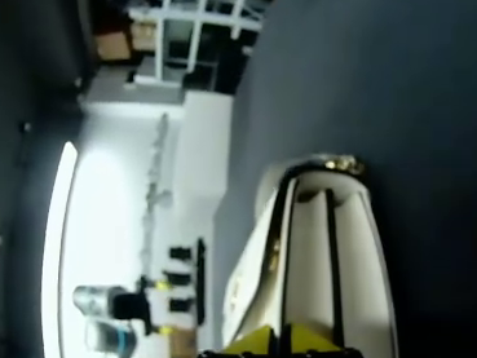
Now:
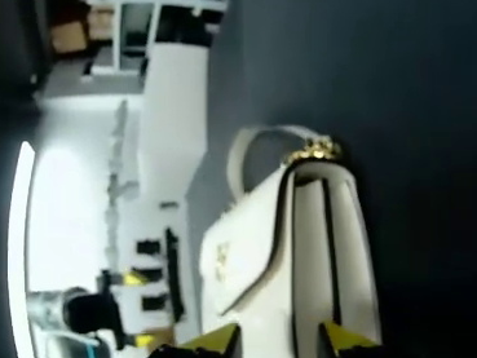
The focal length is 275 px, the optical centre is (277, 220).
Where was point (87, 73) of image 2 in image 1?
[130, 80]
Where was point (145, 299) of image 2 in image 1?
[173, 301]
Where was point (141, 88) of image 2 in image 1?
[182, 101]
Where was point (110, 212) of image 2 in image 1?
[147, 218]
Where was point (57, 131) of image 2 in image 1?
[100, 134]
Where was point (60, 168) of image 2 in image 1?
[101, 170]
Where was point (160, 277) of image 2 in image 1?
[189, 282]
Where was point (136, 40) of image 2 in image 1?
[178, 52]
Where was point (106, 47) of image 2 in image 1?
[149, 57]
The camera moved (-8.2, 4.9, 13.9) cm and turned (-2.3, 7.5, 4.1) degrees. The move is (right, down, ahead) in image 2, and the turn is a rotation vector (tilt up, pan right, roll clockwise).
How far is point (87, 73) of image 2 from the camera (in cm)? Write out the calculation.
Match in image 1: (130, 80)
Lens distortion: too large to triangulate
Depth by eye ~ 251.0 cm
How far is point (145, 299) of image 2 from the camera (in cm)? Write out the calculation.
Match in image 1: (173, 301)
Lens distortion: too large to triangulate
Depth by eye ~ 208.5 cm
